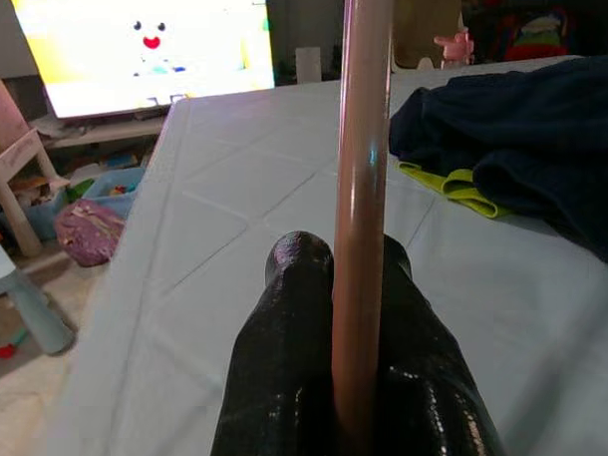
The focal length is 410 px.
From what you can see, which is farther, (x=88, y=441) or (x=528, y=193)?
(x=528, y=193)

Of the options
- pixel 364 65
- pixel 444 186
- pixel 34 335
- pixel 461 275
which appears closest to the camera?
pixel 364 65

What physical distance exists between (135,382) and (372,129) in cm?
15.9

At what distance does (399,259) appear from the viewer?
8.1 centimetres

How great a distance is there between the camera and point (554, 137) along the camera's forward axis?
0.23 metres

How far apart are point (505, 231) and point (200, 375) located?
19.4cm

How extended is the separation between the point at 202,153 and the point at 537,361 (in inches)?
13.56

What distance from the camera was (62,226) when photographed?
152.7 cm

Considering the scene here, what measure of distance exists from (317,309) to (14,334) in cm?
154.5

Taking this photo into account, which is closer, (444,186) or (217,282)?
(217,282)

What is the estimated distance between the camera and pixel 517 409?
0.15 metres

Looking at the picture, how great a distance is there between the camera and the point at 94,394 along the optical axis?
167mm

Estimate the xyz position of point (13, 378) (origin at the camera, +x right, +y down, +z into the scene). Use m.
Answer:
(-0.809, 0.420, 1.128)

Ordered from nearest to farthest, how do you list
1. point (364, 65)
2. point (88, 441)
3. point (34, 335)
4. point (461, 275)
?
point (364, 65) → point (88, 441) → point (461, 275) → point (34, 335)

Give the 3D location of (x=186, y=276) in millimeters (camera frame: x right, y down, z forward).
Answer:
(-67, 28, 232)

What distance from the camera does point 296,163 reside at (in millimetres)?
370

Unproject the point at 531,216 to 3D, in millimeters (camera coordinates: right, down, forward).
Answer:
(147, -8, 260)

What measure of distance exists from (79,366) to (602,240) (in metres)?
0.27

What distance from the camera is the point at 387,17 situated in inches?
2.45

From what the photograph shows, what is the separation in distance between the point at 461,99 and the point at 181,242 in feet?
0.73

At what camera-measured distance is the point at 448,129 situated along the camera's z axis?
30.8 centimetres

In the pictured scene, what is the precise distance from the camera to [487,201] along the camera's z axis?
270 mm

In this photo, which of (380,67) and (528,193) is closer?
(380,67)
